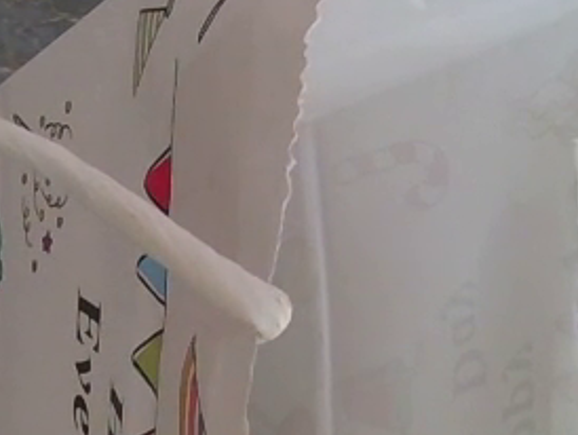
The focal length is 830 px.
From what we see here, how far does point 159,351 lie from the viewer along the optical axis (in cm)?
11.1

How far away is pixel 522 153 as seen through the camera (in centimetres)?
20.7

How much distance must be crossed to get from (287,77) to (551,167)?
0.443ft

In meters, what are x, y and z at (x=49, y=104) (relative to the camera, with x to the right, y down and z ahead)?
(-0.047, -0.022, 0.160)

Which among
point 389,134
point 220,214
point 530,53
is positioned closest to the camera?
point 220,214

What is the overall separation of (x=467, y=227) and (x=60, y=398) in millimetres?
118

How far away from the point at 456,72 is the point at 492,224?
41mm

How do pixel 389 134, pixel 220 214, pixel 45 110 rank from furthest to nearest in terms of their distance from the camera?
pixel 389 134
pixel 45 110
pixel 220 214

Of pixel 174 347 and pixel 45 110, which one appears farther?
pixel 45 110

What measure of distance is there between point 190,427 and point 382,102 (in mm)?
134

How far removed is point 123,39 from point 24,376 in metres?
0.071

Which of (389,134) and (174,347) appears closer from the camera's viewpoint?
(174,347)

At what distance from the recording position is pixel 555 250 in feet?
0.680

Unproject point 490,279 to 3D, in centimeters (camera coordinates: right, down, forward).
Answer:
(5.1, 1.6, 21.8)

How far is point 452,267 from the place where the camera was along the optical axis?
0.731 feet

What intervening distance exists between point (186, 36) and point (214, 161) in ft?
0.073

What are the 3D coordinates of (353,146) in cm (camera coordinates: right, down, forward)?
(1.7, -1.9, 22.5)

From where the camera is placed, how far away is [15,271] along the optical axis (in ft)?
0.565

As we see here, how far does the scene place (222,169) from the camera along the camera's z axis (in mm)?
97

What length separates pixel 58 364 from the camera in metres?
0.146

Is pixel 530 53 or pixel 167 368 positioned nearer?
pixel 167 368

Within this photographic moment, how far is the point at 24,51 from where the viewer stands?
1.183 feet

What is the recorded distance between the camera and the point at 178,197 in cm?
10.6
